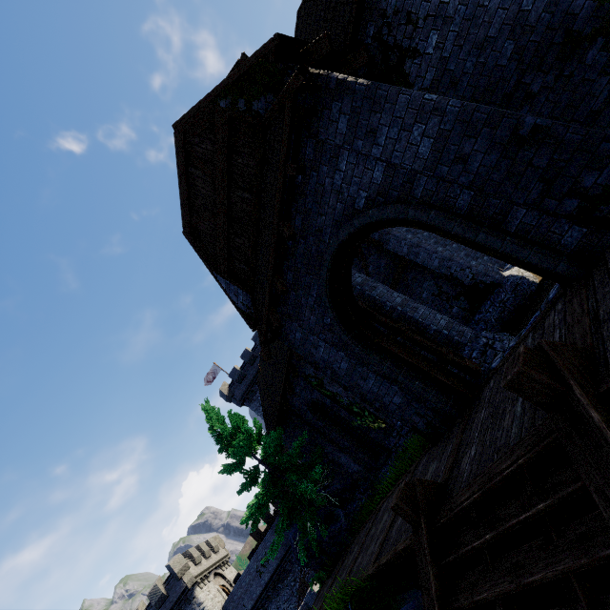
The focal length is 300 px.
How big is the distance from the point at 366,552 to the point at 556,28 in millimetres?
11787

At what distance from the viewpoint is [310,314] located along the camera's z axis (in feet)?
25.6

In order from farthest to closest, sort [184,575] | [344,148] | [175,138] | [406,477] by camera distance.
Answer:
[184,575] > [406,477] > [175,138] > [344,148]

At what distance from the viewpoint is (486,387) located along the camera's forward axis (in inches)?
226

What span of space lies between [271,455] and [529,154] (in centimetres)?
1411

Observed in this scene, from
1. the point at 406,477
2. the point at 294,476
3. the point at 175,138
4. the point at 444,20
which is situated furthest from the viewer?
the point at 294,476

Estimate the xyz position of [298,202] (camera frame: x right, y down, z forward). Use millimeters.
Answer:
(-133, -2193, 6527)

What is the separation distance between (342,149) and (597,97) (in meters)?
4.61

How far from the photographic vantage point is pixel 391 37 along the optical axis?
22.3ft

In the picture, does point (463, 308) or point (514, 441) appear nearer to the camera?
point (514, 441)

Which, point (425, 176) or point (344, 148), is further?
point (344, 148)

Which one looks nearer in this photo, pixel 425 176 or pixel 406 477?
pixel 425 176

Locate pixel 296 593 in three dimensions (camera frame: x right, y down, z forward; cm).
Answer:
(-82, 2920, 3089)

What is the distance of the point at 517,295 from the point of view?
11.9 meters

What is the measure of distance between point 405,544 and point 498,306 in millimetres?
10665

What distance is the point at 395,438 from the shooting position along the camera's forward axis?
473 inches

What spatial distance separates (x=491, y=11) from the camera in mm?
5734

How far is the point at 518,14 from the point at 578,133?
12.5 ft

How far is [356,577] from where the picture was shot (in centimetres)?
717

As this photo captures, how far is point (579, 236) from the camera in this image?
407cm

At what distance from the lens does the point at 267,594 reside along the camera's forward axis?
3145 centimetres

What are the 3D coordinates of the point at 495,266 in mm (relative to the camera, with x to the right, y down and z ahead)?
(8645, -1755, 13867)

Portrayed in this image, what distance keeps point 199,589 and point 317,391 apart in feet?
111
